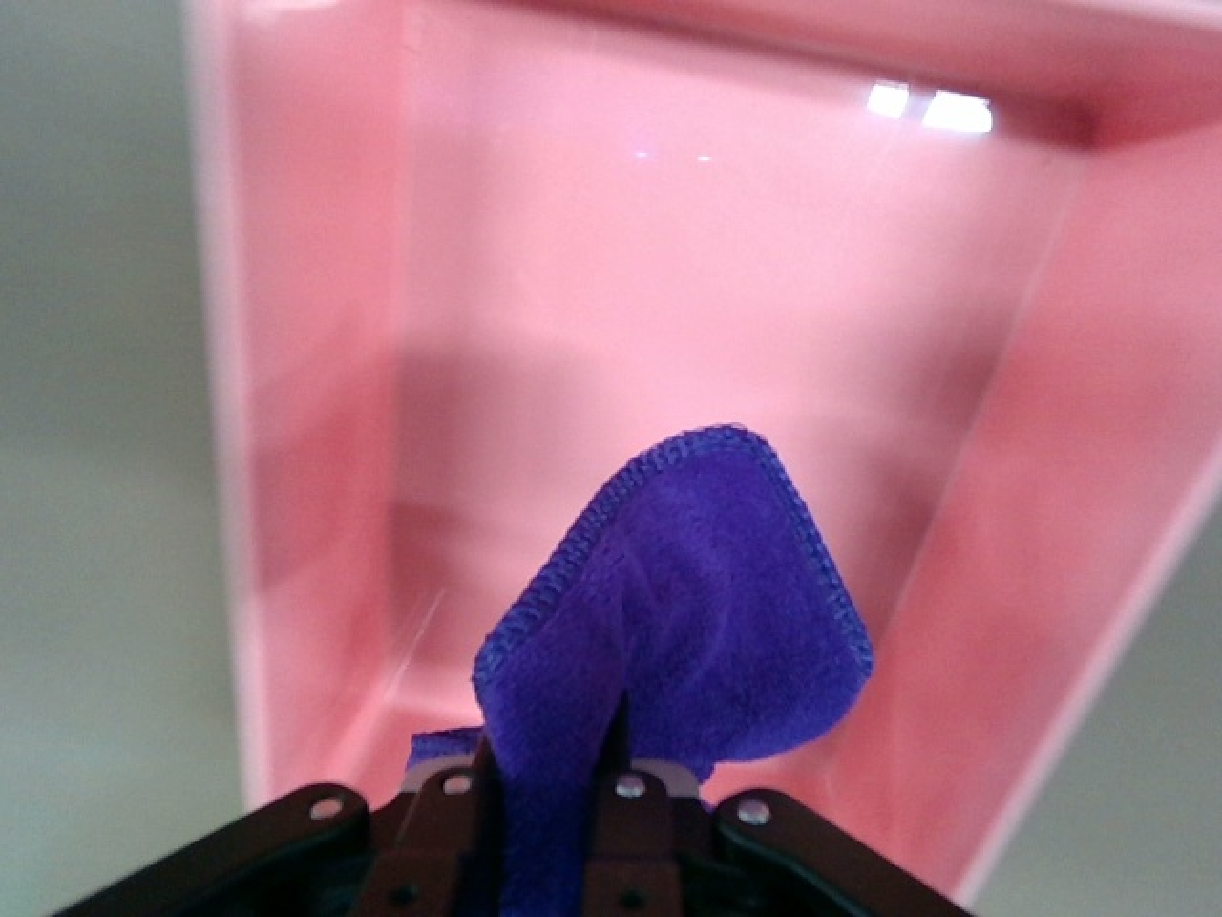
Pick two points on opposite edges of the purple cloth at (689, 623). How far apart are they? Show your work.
Physical span ≈ 7.3 cm
Edges: (498, 764), (816, 531)
Span in the image = √((816 − 498)² + (764 − 531)²) = 394 px
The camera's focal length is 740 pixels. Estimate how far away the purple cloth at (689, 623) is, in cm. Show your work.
Distance from the camera = focal length × physical span / span in the image = 740 × 7.3 / 394 = 13.7 cm
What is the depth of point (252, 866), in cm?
9.7
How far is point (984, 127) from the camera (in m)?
0.233
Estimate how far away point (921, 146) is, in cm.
23.7
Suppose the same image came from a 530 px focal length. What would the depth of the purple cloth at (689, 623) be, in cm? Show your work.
Distance from the camera = focal length × physical span / span in the image = 530 × 7.3 / 394 = 9.8 cm
